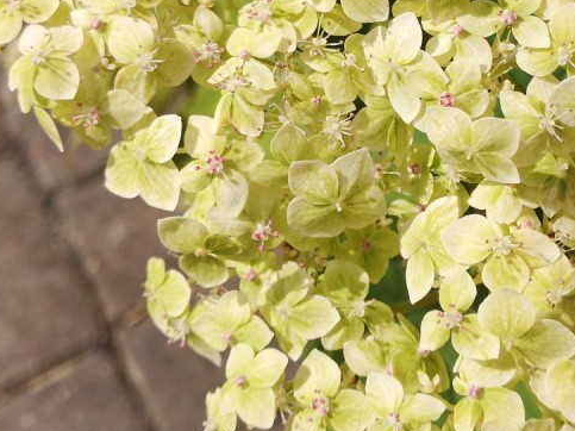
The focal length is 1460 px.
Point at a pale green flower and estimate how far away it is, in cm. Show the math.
Position in the image: (148, 164)
Endpoints: (133, 197), (167, 116)
Size in the image = sqrt((167 - 133)^2 + (197 - 116)^2) = 88 px
Actual size ≈ 1.7 cm
Depth = focal length * actual size / size in the image = 1460 * 1.7 / 88 = 28.2 cm
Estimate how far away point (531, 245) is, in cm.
26.1
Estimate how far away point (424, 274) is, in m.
0.268
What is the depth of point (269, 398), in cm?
27.5
